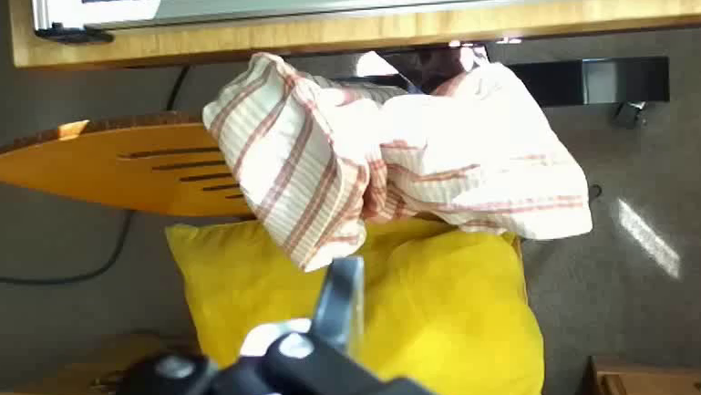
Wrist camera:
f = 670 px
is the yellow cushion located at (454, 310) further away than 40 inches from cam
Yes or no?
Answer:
No.
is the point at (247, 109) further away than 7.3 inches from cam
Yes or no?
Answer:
Yes.
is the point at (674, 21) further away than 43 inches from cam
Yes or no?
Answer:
No.
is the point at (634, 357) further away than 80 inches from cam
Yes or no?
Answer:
No.
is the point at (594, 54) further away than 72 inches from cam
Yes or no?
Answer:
No.
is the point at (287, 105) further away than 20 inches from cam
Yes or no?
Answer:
No.
